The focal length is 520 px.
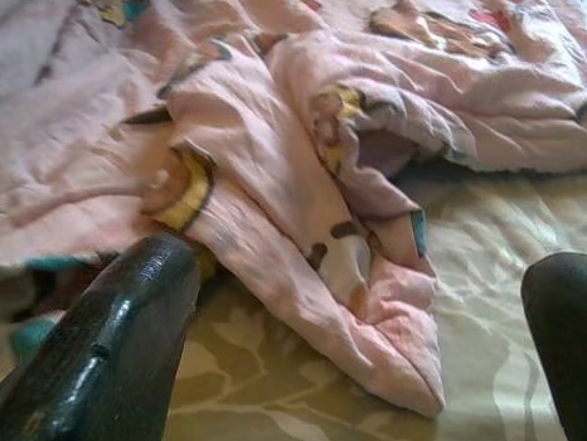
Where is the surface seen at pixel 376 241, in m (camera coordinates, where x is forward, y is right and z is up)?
(0.334, 0.054, -0.014)

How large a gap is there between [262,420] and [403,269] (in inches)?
5.02

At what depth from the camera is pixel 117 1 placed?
0.60 m

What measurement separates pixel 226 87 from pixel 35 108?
0.17 metres

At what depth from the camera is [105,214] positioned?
287mm

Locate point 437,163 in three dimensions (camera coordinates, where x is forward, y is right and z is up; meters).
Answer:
(0.443, 0.127, 0.050)

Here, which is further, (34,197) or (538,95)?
(538,95)

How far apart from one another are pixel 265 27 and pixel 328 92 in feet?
0.97

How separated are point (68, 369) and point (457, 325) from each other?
0.939 ft

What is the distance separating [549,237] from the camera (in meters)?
0.38

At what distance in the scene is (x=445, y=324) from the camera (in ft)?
1.02

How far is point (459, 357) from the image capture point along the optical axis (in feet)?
0.96

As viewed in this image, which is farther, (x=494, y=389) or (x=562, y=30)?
(x=562, y=30)

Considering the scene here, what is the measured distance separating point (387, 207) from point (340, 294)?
67 mm

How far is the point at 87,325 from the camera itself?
0.07 metres

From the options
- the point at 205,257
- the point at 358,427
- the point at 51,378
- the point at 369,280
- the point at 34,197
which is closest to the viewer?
the point at 51,378

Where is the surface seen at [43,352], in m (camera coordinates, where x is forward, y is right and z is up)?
(0.065, -0.032, -0.017)

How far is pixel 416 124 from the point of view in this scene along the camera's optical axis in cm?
34.9

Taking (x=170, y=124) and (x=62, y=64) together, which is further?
(x=62, y=64)

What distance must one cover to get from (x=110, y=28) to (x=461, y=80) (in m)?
0.38

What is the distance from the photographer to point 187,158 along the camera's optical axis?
303 mm

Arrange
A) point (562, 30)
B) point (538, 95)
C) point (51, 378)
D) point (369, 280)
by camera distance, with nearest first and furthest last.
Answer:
point (51, 378) < point (369, 280) < point (538, 95) < point (562, 30)

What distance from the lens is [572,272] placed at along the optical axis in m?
0.09
